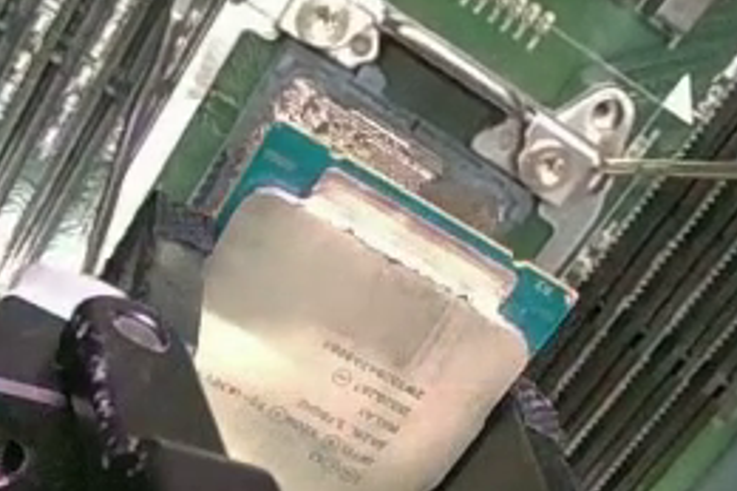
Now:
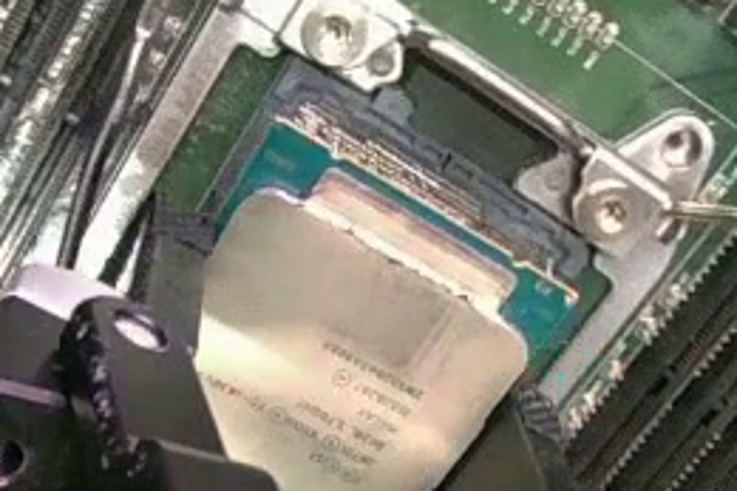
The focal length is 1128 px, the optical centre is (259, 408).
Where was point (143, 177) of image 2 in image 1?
[165, 143]
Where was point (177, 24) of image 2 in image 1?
[195, 14]
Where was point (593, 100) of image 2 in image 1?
[535, 76]
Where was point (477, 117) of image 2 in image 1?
[440, 89]
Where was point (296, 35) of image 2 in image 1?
[292, 22]
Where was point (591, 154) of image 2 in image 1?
[532, 119]
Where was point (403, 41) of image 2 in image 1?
[378, 26]
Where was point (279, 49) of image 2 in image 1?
[278, 34]
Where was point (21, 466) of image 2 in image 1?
on the gripper
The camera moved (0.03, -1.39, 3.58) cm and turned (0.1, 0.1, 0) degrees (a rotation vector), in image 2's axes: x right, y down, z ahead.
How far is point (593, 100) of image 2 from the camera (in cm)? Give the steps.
Same point in image 1: (535, 76)
Lens distortion: small
Corrected for the turn = (535, 76) rotated by (-0.1, -0.1, 0) degrees = (533, 78)
Parallax in x = 533 - 593 = -60 px
Pixels from centre = 533 - 259 = 274 px
Depth = (focal length * move right - pixels from centre * move ahead) / parallax = (1128 * 0.03 - 274 * 3.58) / (-60) = (33.84 - 980.92) / (-60) = -947.08 / (-60) = 15.8 cm
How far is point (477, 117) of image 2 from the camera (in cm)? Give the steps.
Same point in image 1: (440, 89)
Lens distortion: small
Corrected for the turn = (440, 89) rotated by (-0.1, -0.1, 0) degrees = (438, 91)
Parallax in x = 438 - 477 = -39 px
Pixels from centre = 438 - 259 = 179 px
Depth = (focal length * move right - pixels from centre * move ahead) / parallax = (1128 * 0.03 - 179 * 3.58) / (-39) = (33.84 - 640.82) / (-39) = -606.98 / (-39) = 15.6 cm
